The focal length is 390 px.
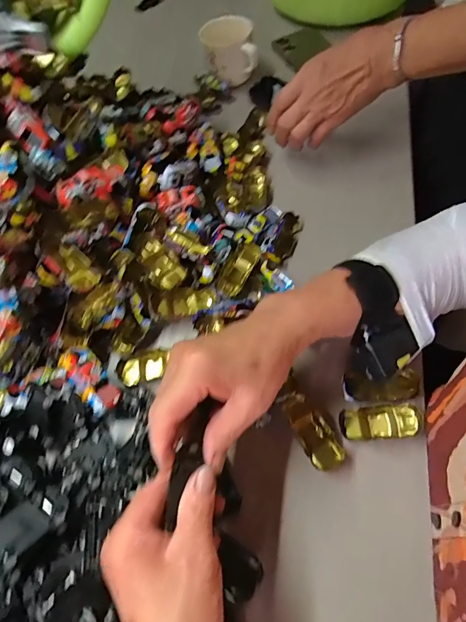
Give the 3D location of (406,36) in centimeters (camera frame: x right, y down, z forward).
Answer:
(16.9, -26.6, 37.6)

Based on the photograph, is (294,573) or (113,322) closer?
(294,573)

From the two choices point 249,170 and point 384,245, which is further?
point 249,170

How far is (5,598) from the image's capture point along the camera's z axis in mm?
261

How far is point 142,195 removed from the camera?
15.83 inches

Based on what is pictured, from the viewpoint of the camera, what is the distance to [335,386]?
0.357m

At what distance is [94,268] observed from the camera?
384mm

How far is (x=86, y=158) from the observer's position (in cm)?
38.1

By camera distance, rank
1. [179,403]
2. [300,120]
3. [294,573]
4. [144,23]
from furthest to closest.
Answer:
[144,23] > [300,120] > [294,573] > [179,403]

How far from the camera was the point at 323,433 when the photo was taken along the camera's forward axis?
13.09 inches

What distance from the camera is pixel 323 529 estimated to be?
0.984 feet

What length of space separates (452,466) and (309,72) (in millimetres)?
391

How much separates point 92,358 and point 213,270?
144 millimetres

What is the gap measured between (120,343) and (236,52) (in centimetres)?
42.2

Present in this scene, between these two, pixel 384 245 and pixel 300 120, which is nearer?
pixel 384 245

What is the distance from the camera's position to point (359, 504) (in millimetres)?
303

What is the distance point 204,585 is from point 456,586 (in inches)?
5.95

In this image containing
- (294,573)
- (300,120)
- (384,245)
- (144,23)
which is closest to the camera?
(294,573)

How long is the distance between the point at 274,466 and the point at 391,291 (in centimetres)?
17.1

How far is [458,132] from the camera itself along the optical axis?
399 millimetres

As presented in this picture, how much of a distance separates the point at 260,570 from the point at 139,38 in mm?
898

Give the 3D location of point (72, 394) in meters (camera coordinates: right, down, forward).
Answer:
(-0.139, 0.073, 0.336)

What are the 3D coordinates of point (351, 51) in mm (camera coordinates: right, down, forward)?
(130, -284, 424)
